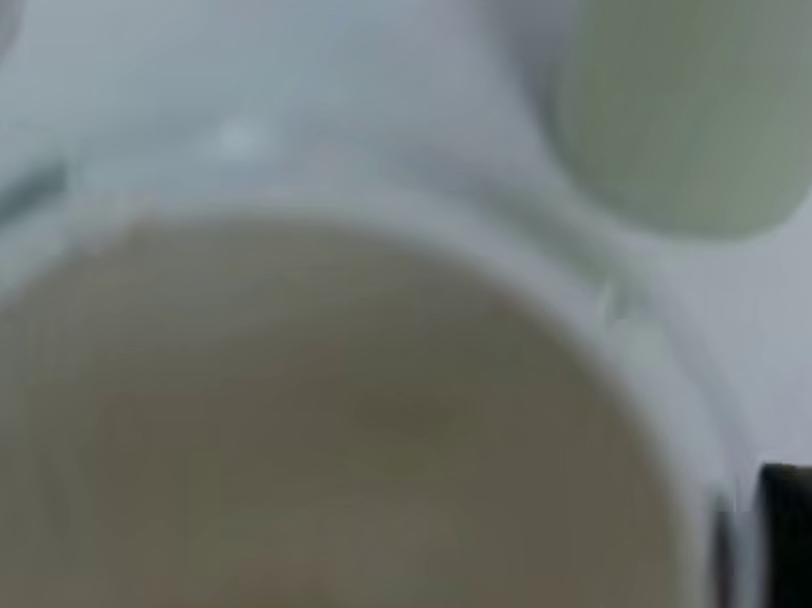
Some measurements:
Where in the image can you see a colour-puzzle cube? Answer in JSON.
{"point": null}

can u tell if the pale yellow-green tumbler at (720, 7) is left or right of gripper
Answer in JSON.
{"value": "right"}

